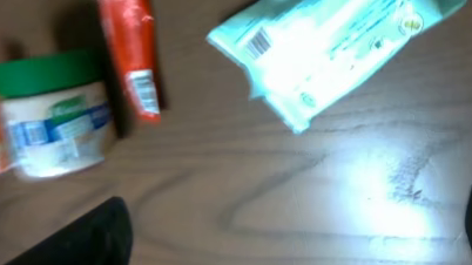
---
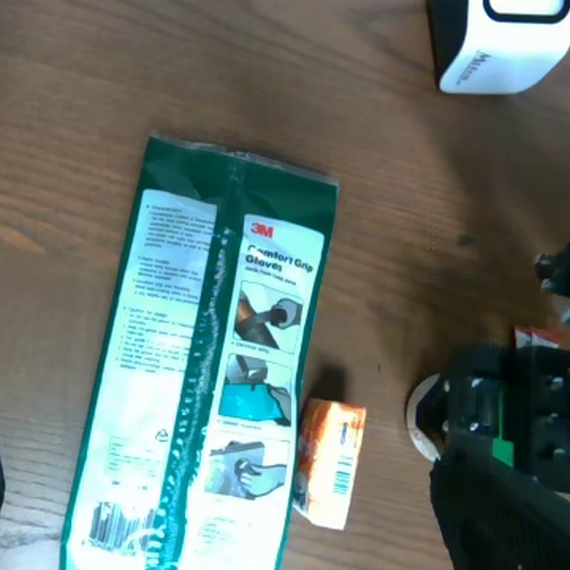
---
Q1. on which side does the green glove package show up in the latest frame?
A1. left

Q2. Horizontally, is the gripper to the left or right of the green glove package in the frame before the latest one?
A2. left

